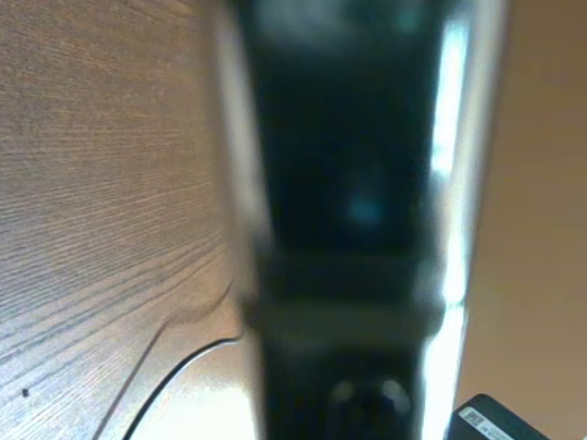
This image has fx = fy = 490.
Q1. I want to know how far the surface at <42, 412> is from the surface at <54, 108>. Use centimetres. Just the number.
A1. 14

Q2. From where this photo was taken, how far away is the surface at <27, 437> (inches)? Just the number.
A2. 9

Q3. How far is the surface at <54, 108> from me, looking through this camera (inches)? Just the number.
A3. 8

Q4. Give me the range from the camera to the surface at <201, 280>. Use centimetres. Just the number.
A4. 39

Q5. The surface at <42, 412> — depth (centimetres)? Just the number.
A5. 24

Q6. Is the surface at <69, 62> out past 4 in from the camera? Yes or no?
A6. yes

